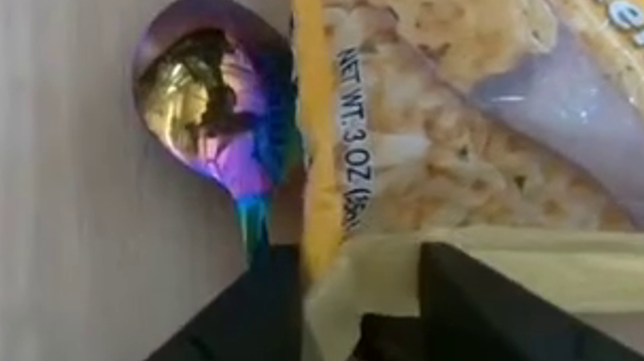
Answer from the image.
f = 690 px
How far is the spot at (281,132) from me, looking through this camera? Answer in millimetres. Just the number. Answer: 121
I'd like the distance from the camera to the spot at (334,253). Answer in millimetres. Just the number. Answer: 100
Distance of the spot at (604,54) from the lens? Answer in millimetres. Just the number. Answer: 111
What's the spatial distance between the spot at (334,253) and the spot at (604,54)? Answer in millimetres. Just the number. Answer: 54
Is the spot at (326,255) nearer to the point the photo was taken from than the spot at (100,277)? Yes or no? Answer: yes
